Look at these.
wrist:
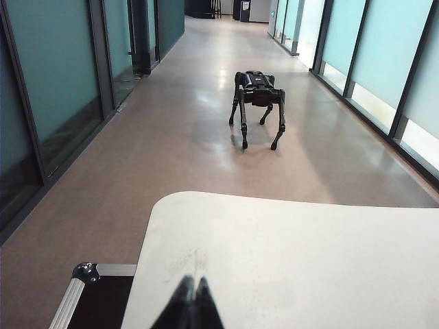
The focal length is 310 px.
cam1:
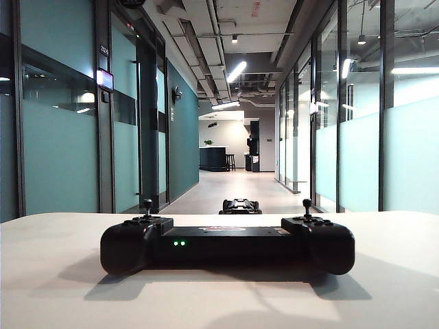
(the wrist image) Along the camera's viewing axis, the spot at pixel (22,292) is 1.10 meters out.
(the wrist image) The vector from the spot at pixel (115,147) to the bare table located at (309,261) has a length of 1.96 meters.
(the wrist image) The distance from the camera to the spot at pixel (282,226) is 0.37 meters.
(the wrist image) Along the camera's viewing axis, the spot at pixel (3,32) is 1.24 meters out.
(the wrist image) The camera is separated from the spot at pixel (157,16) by 3.83 meters.
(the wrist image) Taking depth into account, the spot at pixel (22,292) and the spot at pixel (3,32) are 1.00 meters apart.
